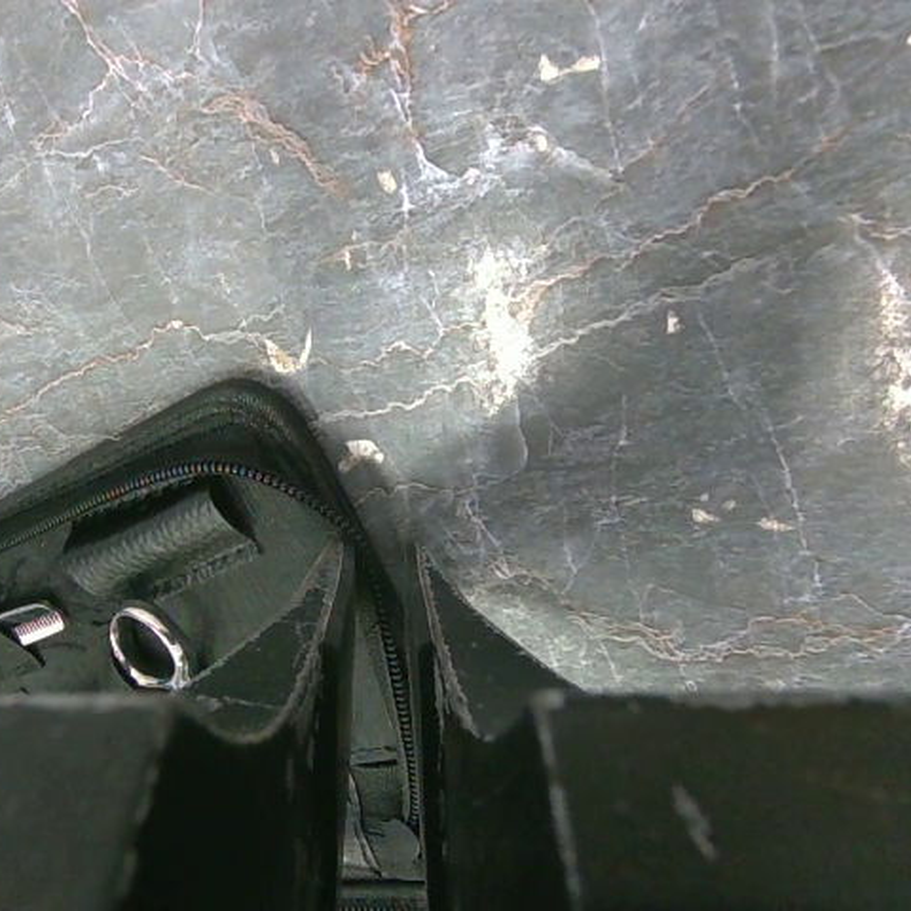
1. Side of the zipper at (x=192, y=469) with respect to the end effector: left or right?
The answer is left.
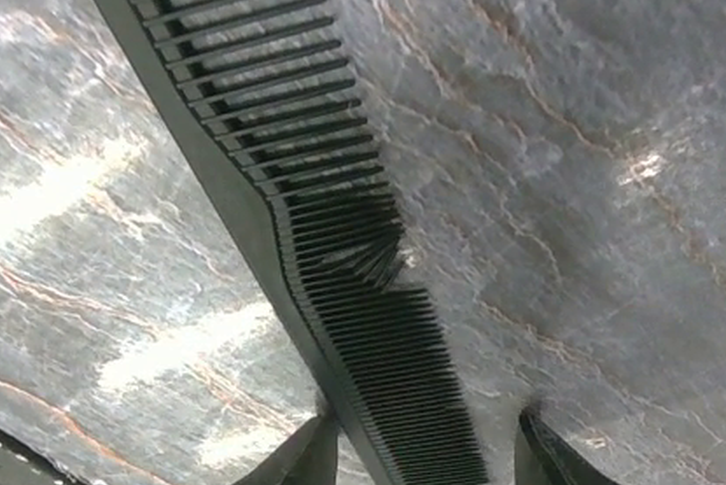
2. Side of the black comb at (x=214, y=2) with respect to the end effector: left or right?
The answer is left.
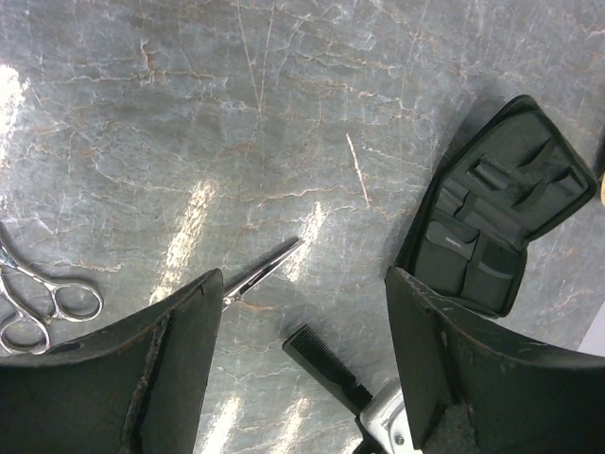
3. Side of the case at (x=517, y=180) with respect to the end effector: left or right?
The answer is right.
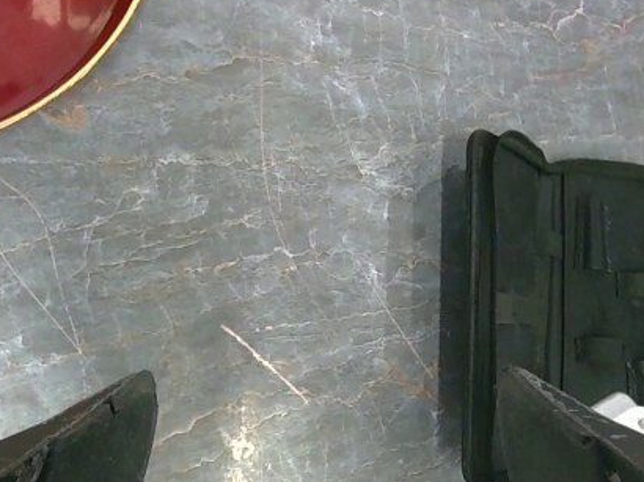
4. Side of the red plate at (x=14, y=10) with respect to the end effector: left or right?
The answer is left.
